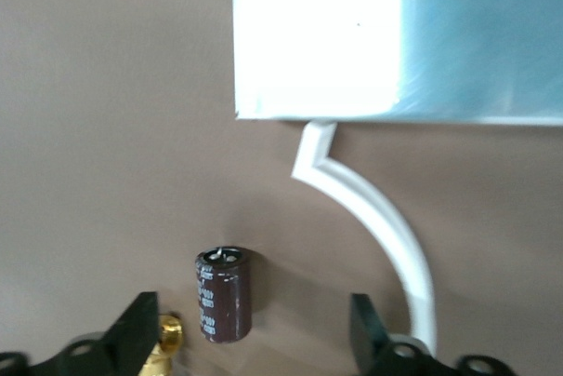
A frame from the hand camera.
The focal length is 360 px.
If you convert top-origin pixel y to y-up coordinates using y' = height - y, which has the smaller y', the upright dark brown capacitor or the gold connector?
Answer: The gold connector.
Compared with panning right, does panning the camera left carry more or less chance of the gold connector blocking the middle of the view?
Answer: More.
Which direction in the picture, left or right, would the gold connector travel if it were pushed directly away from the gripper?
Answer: Left.
